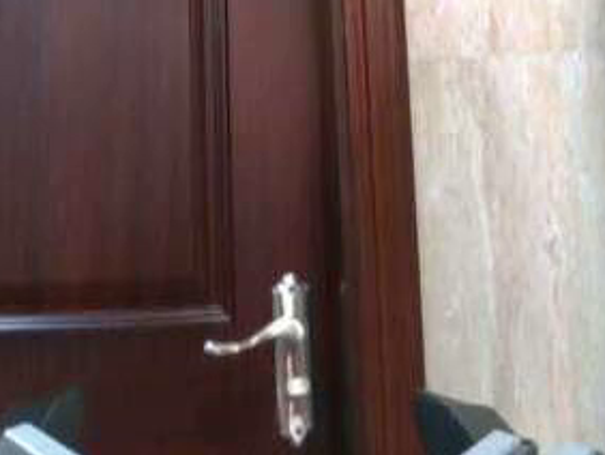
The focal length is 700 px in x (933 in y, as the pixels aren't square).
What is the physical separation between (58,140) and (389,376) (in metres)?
0.435

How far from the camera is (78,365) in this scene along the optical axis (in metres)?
0.801

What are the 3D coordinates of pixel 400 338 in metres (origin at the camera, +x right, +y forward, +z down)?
(0.097, 0.742, 0.084)

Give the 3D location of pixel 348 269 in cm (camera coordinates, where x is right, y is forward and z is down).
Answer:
(4.7, 77.3, 3.3)

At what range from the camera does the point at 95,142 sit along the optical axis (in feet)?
2.700

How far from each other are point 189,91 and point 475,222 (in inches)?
13.74

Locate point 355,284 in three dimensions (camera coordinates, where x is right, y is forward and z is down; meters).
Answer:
(0.054, 0.763, 0.045)

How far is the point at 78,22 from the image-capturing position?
32.68 inches

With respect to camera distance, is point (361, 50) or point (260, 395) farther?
point (260, 395)

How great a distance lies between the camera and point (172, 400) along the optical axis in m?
0.815

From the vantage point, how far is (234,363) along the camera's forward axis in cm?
82.7

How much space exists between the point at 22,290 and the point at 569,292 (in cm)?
61.2

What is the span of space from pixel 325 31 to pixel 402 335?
283 mm

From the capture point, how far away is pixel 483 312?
0.772 meters

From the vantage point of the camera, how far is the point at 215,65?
2.789 feet

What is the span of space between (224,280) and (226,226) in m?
0.048

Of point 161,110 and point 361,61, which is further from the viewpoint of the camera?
point 161,110

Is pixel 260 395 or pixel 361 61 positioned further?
pixel 260 395

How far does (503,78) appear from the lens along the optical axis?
0.796 metres

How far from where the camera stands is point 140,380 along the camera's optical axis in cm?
81.2
